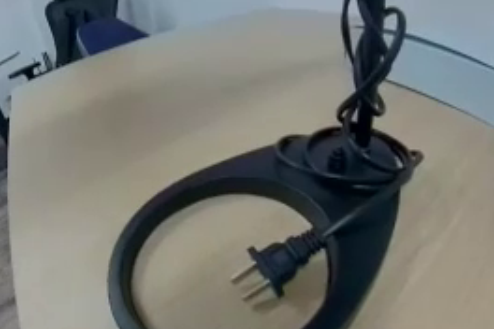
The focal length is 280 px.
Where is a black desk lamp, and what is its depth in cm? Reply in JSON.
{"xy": [343, 176], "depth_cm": 16.3}
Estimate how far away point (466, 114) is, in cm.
25.6
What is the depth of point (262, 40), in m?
0.569
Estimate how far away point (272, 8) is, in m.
1.017
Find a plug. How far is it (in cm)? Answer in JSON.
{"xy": [277, 262], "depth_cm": 14.0}
